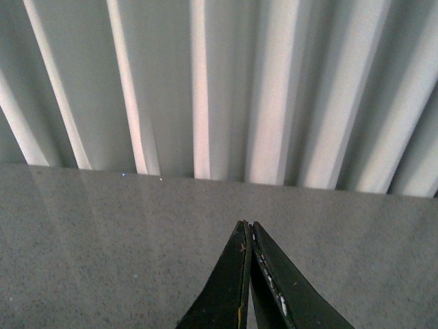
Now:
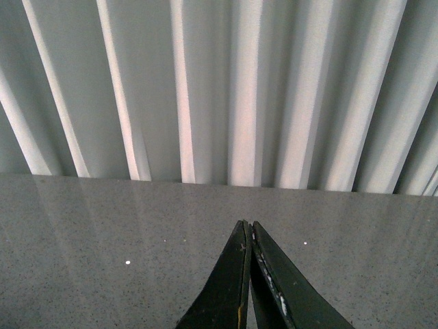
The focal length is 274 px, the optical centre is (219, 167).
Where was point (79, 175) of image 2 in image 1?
[80, 167]
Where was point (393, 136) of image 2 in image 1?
out of view
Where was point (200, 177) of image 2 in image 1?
[216, 172]
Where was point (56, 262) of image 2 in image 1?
[51, 273]
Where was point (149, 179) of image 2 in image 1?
[158, 173]
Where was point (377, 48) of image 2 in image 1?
out of view
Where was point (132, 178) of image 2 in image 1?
[139, 171]
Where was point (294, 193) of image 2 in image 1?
[322, 194]
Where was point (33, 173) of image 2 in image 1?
[28, 162]
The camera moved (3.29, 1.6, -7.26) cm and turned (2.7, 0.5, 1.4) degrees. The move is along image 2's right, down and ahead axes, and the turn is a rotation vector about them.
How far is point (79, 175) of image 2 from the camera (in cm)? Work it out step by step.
Same point in image 1: (80, 167)
Lens distortion: small
With the camera's turn undone = (80, 167) rotated by (-2.7, -0.5, -1.4) degrees = (77, 183)
Parallax in y = 183 - 175 = 8 px, too small to triangulate
Estimated depth: about 66.9 cm
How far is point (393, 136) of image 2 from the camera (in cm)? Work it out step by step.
Same point in image 1: out of view, so can't triangulate
Estimated depth: about 53.7 cm
